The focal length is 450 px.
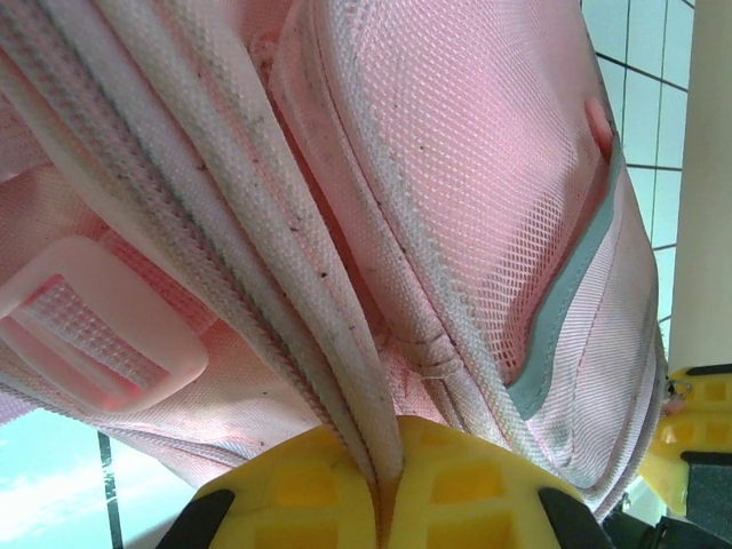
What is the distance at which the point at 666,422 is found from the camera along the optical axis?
182 mm

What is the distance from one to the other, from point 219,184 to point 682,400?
0.675ft

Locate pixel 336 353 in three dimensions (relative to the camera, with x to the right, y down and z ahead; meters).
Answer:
(-0.004, 0.011, 0.067)

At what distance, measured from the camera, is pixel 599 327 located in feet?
0.454

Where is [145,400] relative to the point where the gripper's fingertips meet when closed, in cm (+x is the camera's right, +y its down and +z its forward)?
(-5.3, -0.5, 1.2)

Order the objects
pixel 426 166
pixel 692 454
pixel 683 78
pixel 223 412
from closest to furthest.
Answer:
pixel 426 166 → pixel 223 412 → pixel 692 454 → pixel 683 78

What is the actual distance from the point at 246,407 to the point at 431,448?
62 mm

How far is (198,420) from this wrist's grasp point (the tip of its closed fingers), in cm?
5.2

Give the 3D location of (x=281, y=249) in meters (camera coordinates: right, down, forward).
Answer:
(-0.011, -0.004, 0.063)

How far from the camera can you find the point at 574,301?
127mm

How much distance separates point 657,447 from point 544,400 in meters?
0.100

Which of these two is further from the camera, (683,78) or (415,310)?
(683,78)

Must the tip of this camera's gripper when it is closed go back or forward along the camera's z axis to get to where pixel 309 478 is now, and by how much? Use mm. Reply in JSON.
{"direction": "back", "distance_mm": 24}

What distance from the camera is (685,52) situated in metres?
0.566

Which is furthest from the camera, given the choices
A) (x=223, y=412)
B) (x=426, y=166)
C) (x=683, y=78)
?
(x=683, y=78)

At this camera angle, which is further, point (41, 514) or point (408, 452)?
point (41, 514)

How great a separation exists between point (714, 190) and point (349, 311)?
29.75 inches

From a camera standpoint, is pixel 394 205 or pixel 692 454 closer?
pixel 394 205

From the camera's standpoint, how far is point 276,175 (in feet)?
0.206

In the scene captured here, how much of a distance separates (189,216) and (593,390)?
0.124 metres

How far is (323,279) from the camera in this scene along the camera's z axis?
66 millimetres

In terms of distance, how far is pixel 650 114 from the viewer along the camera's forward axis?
1.695 ft

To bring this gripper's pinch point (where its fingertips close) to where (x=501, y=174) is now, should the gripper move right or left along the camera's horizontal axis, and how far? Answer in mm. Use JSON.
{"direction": "right", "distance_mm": 31}

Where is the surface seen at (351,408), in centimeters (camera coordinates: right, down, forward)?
(-0.2, 2.0, 7.0)

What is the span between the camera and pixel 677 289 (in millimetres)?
669

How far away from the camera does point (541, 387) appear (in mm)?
112

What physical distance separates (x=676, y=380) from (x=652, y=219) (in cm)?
43.5
